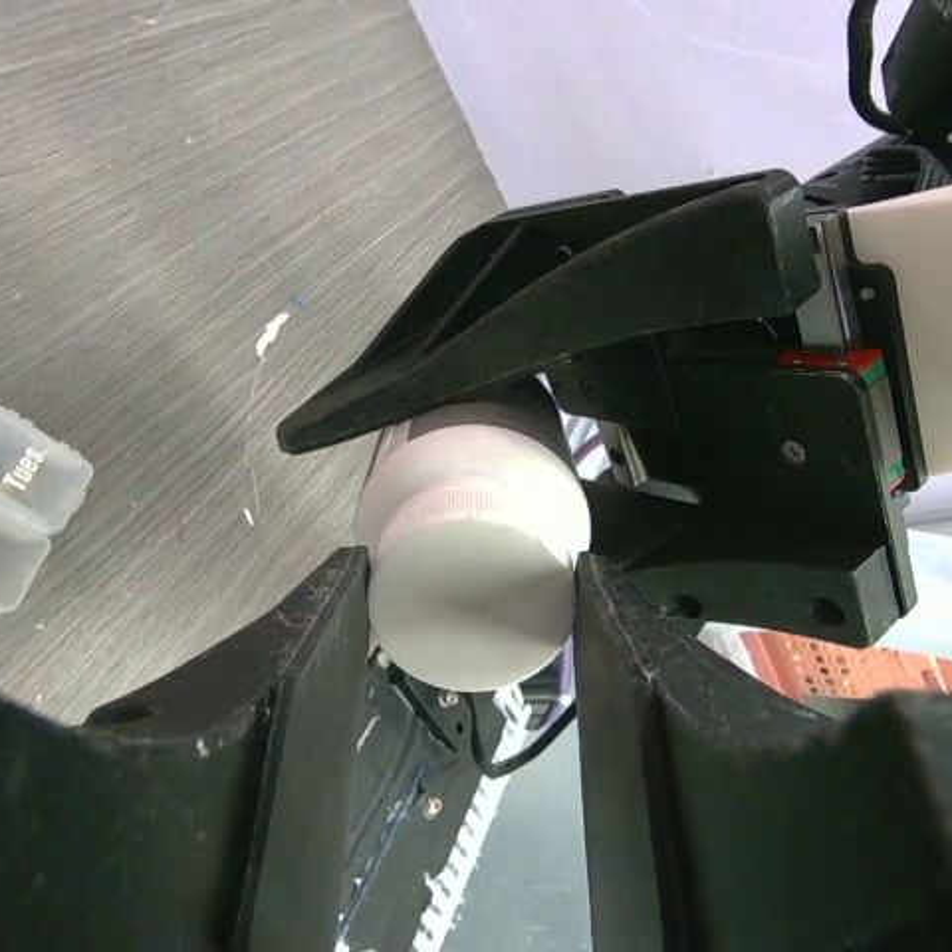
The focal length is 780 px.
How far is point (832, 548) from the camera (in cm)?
16.4
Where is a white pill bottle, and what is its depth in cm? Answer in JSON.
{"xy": [473, 516], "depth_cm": 13.4}
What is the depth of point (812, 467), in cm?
16.2
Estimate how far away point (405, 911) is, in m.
0.368
